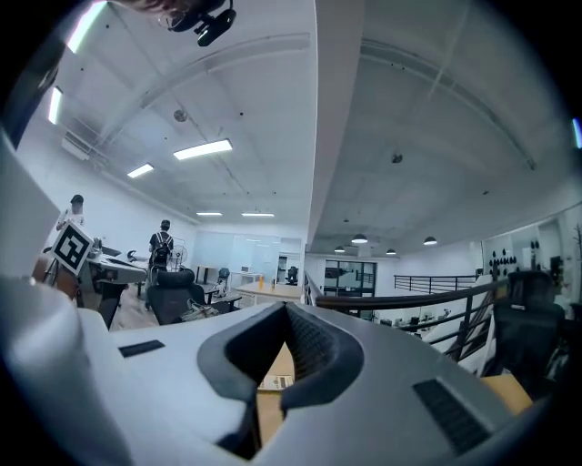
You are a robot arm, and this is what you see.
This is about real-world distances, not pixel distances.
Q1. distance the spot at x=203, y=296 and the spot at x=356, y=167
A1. 366.5 centimetres

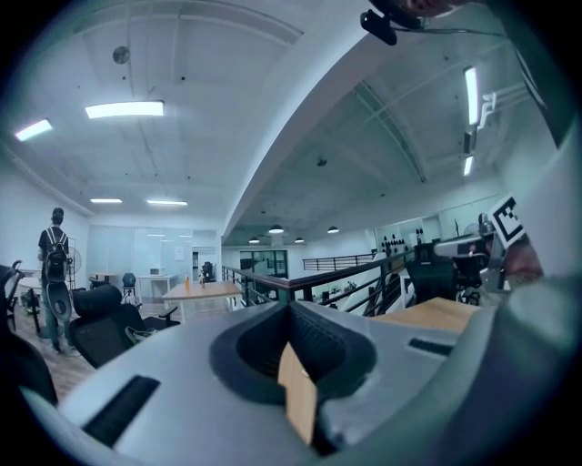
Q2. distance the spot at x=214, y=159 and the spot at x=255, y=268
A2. 488.7 centimetres

